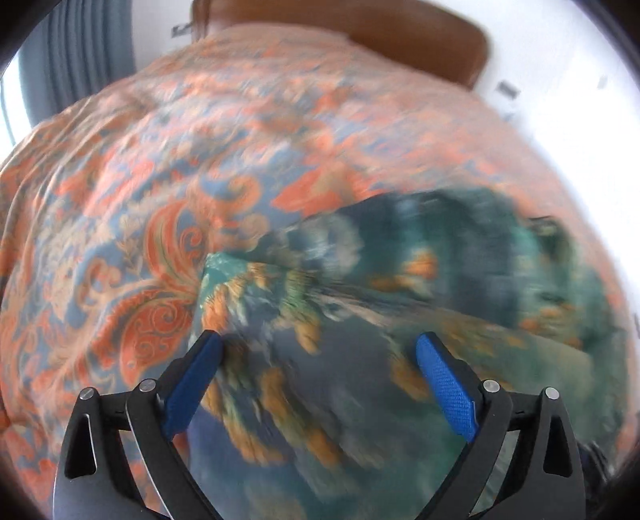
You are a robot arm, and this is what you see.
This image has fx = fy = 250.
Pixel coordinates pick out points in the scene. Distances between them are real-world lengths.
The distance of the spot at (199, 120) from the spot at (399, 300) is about 29.4 cm.
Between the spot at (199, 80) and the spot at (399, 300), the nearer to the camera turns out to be the spot at (399, 300).
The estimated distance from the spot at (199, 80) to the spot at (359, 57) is 71.2 cm.
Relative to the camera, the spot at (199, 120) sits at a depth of 23.8 cm.
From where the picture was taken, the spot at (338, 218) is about 14.4 cm away.
